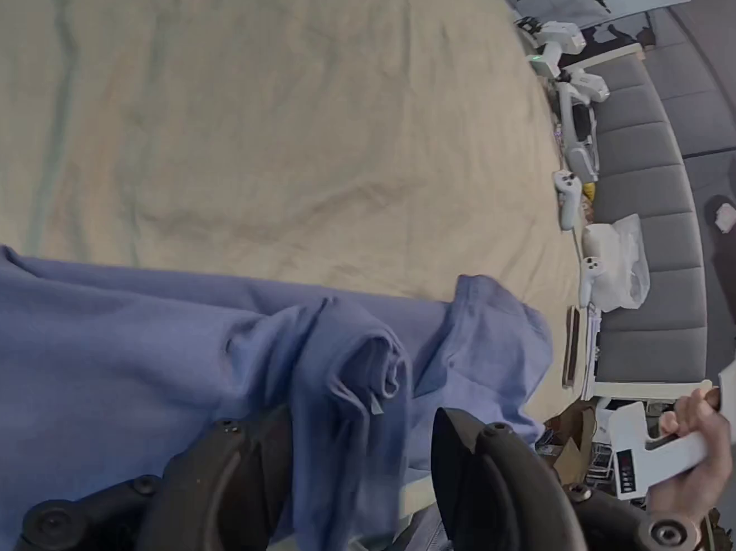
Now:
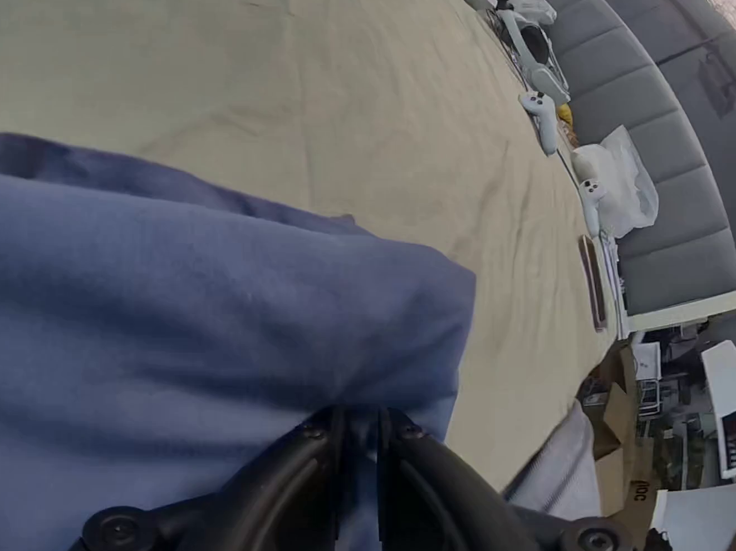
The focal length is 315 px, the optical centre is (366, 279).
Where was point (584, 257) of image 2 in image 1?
[568, 322]
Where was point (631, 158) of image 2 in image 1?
[635, 245]
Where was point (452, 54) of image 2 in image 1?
[511, 133]
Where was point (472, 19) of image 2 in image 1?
[533, 90]
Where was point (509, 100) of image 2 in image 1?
[544, 176]
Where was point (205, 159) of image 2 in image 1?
[350, 221]
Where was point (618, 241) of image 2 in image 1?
[603, 314]
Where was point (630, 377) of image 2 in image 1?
[587, 437]
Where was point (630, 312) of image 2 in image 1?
[598, 378]
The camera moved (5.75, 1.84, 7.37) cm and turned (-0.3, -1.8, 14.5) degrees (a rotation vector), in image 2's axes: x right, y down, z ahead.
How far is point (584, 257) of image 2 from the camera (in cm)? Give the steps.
Match in image 1: (568, 322)
Lens distortion: too large to triangulate
Depth by eye: about 44.8 cm
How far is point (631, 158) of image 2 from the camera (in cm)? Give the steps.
Match in image 1: (635, 245)
Lens distortion: too large to triangulate
Depth by eye: about 56.5 cm
